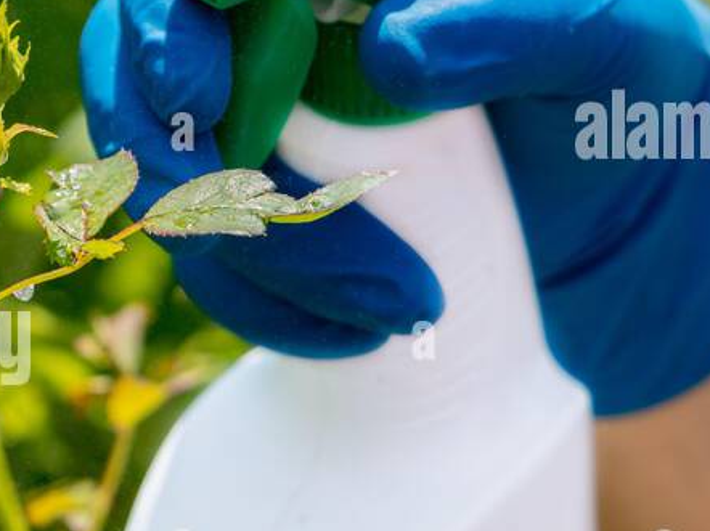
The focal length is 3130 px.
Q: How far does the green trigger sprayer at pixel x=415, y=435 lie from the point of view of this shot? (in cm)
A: It's roughly 71.2 cm from the lens.
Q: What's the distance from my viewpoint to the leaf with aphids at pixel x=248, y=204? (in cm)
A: The depth is 58.0 cm.
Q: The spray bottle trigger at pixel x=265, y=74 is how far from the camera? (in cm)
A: I'd say 66.2 cm.
